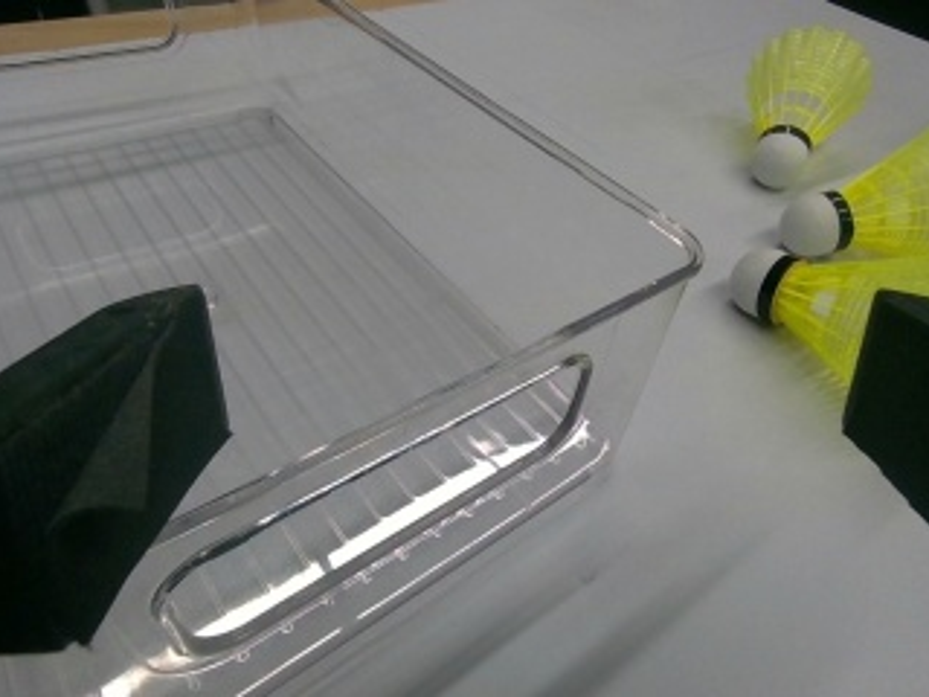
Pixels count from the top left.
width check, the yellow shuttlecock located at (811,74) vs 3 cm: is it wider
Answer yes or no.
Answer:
Yes
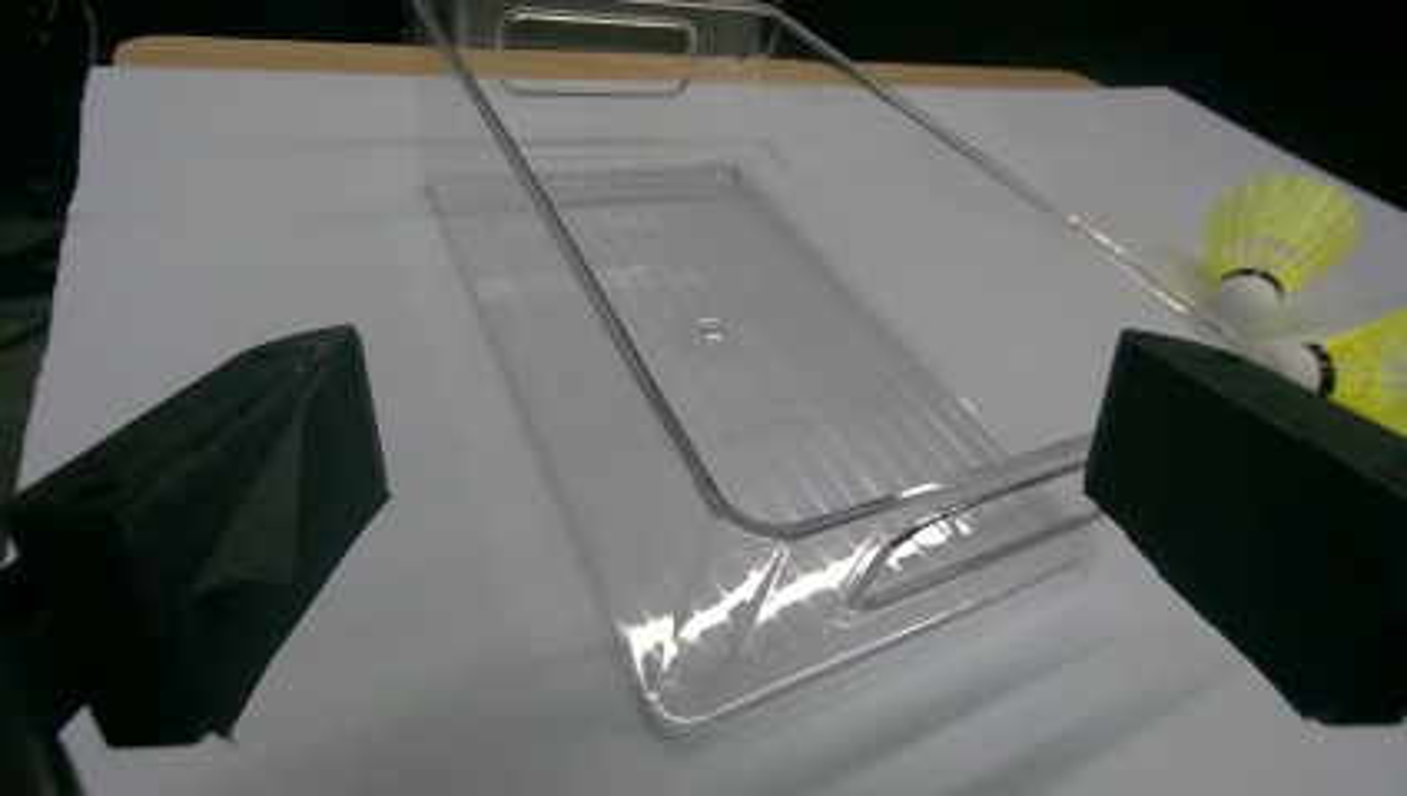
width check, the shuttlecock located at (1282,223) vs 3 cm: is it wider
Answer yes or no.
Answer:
Yes
